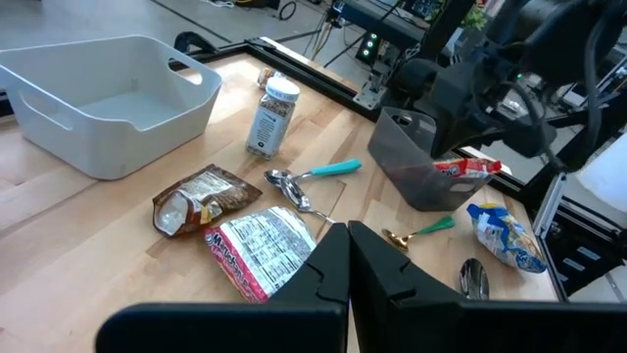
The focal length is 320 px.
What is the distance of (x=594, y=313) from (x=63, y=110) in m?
0.363

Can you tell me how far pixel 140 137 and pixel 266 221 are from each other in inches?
6.15

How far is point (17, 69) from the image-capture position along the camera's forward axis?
310mm

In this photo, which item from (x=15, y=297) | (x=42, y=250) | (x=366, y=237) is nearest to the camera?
(x=366, y=237)

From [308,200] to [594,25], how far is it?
318 mm

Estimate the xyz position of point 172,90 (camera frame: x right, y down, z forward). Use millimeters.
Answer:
(-206, -128, 454)

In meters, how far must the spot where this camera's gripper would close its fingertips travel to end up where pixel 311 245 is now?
0.182

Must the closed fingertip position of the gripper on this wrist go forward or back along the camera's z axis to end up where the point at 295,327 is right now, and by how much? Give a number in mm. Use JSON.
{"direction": "back", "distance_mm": 74}

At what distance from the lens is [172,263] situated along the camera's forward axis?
289 mm

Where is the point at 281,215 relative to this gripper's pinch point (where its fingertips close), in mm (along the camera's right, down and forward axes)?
(-44, 16, 202)

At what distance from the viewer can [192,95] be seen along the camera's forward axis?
0.447 metres

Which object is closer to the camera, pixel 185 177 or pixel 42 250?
pixel 42 250

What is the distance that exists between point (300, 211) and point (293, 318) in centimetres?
37.0

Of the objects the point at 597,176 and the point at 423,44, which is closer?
the point at 423,44

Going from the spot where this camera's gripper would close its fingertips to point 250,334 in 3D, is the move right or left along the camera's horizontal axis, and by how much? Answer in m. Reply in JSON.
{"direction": "left", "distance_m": 0.018}

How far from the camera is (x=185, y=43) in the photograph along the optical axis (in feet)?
2.006

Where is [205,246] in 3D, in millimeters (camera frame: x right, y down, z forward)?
(-110, 66, 314)

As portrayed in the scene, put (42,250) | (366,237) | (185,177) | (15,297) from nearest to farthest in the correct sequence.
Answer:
(366,237)
(15,297)
(42,250)
(185,177)

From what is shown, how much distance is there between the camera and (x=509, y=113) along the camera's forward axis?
357 mm

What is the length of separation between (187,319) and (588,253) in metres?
0.901

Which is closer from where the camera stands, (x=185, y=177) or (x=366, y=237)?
(x=366, y=237)

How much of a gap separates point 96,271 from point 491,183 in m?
0.726

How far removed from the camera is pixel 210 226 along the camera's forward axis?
1.098 ft

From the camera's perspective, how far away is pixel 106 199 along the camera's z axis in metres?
0.312

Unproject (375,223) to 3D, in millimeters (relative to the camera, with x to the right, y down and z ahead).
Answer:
(83, 61, 446)

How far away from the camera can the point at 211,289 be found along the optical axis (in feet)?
0.928

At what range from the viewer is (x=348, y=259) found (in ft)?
0.262
